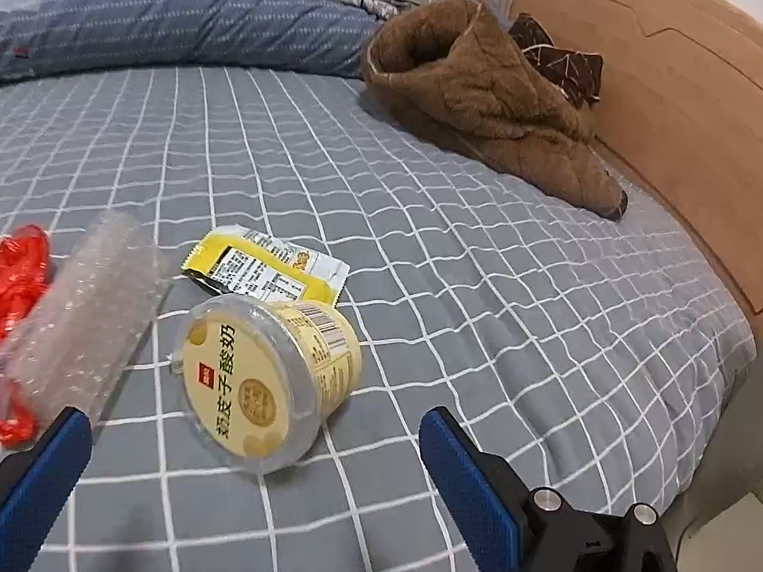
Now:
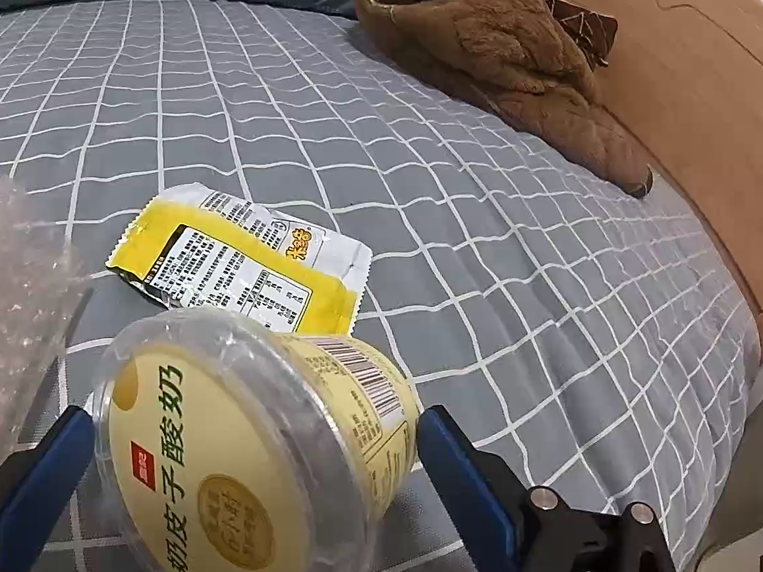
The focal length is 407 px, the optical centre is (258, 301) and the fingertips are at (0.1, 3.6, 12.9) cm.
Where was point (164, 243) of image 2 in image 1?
[218, 256]
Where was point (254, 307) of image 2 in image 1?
[271, 291]
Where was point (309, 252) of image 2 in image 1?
[307, 265]
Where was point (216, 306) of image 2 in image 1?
[249, 291]
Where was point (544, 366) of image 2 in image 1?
[480, 342]
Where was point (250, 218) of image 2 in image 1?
[271, 245]
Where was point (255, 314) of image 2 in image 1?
[273, 295]
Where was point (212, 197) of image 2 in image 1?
[247, 232]
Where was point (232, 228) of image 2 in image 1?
[260, 249]
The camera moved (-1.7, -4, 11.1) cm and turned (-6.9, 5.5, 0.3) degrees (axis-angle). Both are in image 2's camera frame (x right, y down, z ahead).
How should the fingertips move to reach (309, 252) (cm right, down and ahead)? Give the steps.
In image 1: (307, 265)
Lens distortion: small
With the camera's turn undone = (307, 265) rotated by (6.9, -5.5, -0.3) degrees = (268, 215)
Parallax in x = 268 - 309 = -41 px
Pixels from centre = 268 - 258 = 10 px
Depth = (focal length × move right - pixels from centre × move ahead) / parallax = (407 × (-1.7) - 10 × 11.1) / (-41) = (-691.9 - 111) / (-41) = -802.9 / (-41) = 19.6 cm
Right of the camera = (x - centre x) × depth / focal length = (309 - 258) × 19.6 / 407 = 2.5 cm
Down from the camera = (y - centre y) × depth / focal length = (252 - 301) × 19.6 / 407 = -2.4 cm
From the fingertips = (right, down, depth) - fingertips = (2.5, -2.4, 19.6) - (0.1, 3.6, 12.9) = (2.4, -6.0, 6.7) cm
Would the fingertips close on that exact spot? no
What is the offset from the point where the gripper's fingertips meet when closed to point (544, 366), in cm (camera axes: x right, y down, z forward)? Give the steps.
In image 1: (480, 342)
Lens distortion: too large to triangulate
Depth ≈ 18.5 cm
Right of the camera ≈ 16.1 cm
Down from the camera ≈ 3.7 cm
From the fingertips = (right, down, depth) - fingertips = (16.1, 3.7, 18.5) - (0.1, 3.6, 12.9) = (16.0, 0.1, 5.6) cm
Would the fingertips close on that exact spot? no
